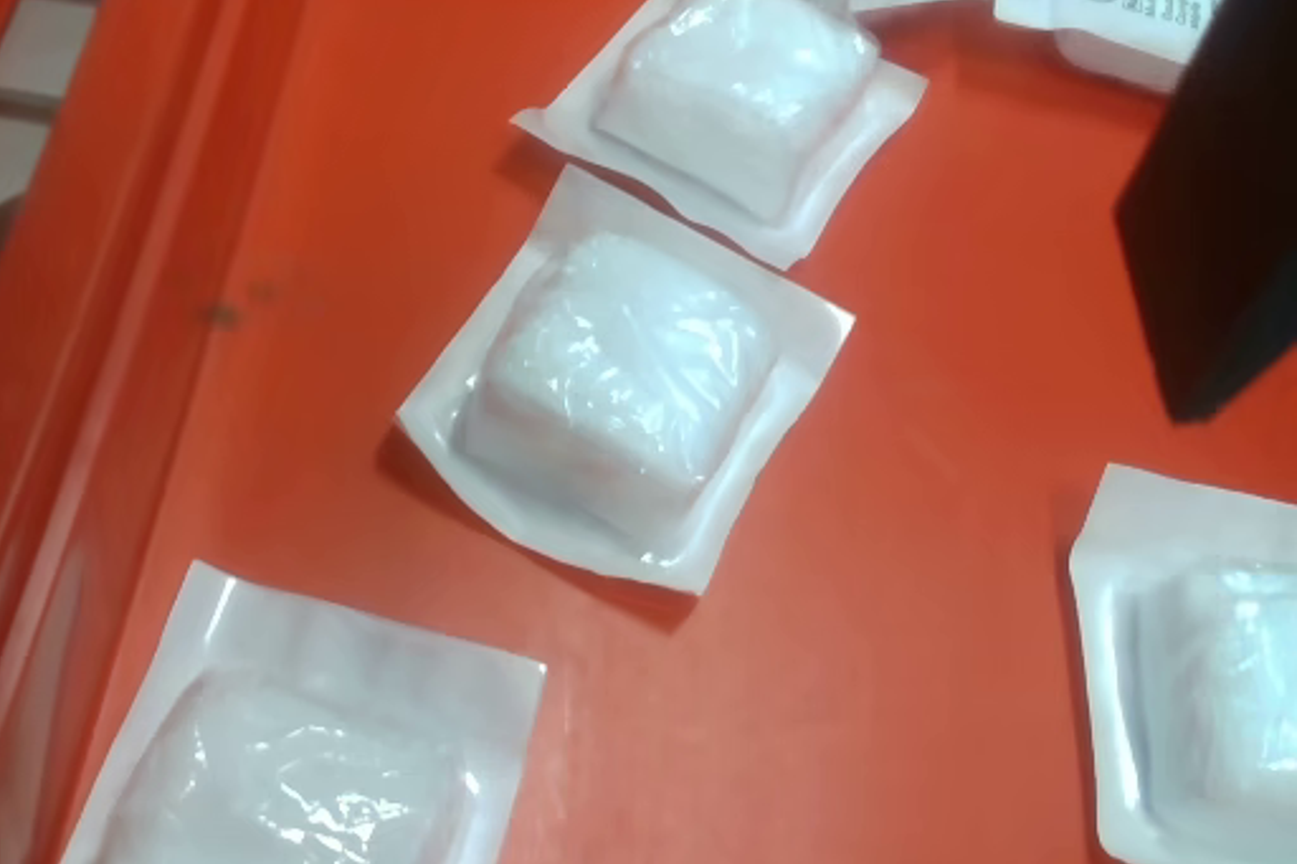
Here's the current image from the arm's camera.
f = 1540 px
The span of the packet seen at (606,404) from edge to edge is 0.07 meters.
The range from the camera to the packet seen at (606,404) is 0.29 meters.
